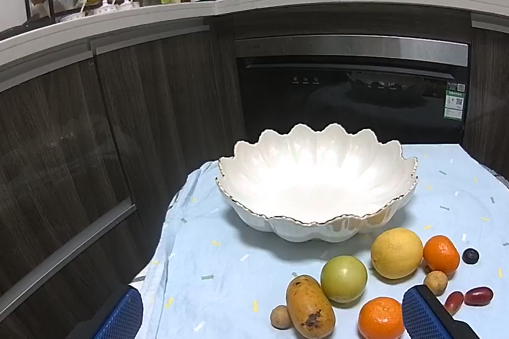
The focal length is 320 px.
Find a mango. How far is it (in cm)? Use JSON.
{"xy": [310, 306], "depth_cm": 25.5}
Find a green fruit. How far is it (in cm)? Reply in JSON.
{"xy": [343, 278], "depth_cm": 28.7}
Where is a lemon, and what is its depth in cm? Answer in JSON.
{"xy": [396, 252], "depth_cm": 30.1}
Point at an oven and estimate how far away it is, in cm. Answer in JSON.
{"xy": [351, 89], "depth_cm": 69.3}
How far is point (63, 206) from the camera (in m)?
0.486
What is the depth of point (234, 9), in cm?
68.2
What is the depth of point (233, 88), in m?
0.833
